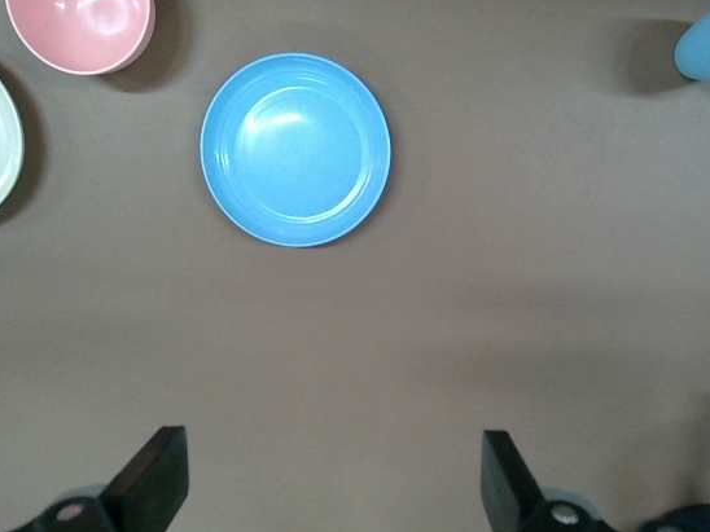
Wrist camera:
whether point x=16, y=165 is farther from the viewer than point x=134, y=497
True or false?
true

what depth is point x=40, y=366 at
That's 23.7in.

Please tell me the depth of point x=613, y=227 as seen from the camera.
It's about 21.6in away.

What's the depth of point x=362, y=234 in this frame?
Looks like 22.0in.

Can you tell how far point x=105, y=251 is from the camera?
Maybe 22.6in.

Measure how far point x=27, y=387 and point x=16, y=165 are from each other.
That's roughly 10.4in.

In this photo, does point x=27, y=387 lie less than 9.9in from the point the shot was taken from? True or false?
false

